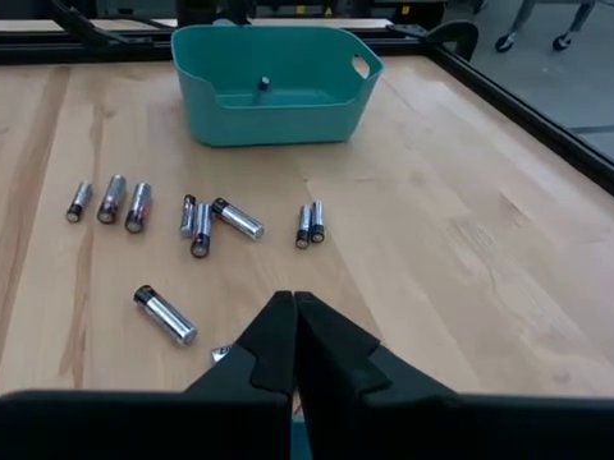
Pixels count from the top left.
- If I push the silver battery located at column 82, row 196 from its left side, will it move away from the centre or toward the centre of the photo?
- Toward the centre.
- If the gripper's shell got scuffed by the small battery located at column 159, row 308, which side, left or right in the camera's view, would the scuff least likely be on?
- Right.
